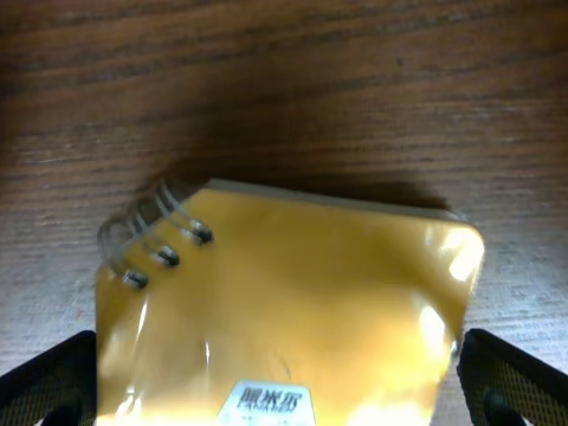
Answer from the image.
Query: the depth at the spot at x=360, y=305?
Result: 0.079 metres
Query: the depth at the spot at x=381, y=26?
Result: 0.080 metres
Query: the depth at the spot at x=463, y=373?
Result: 0.095 metres
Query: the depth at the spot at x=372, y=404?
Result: 0.083 metres
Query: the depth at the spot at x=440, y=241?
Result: 0.078 metres
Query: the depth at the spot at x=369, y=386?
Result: 0.082 metres
